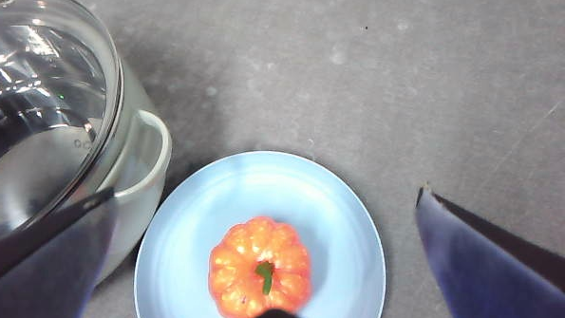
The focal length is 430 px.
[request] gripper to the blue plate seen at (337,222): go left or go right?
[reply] Right
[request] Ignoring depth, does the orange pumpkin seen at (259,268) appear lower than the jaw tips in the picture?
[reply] Yes
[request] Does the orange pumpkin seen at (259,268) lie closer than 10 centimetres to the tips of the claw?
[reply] No
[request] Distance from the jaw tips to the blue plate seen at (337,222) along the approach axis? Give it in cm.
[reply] ~19.8 centimetres
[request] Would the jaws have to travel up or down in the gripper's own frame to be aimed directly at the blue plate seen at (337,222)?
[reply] Down
